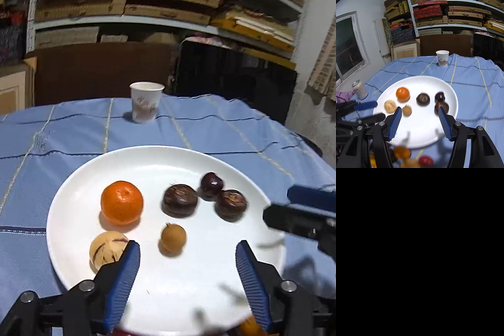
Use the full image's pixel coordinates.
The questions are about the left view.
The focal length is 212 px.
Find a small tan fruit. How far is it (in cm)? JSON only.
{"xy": [173, 238], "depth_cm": 19.4}
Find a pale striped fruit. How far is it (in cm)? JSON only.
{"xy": [106, 248], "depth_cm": 16.4}
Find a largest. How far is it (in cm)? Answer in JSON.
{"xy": [180, 200], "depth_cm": 24.1}
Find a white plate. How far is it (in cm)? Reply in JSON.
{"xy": [80, 186], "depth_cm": 22.8}
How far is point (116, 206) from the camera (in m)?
0.200
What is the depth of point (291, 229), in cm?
12.6
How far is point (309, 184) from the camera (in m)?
0.370
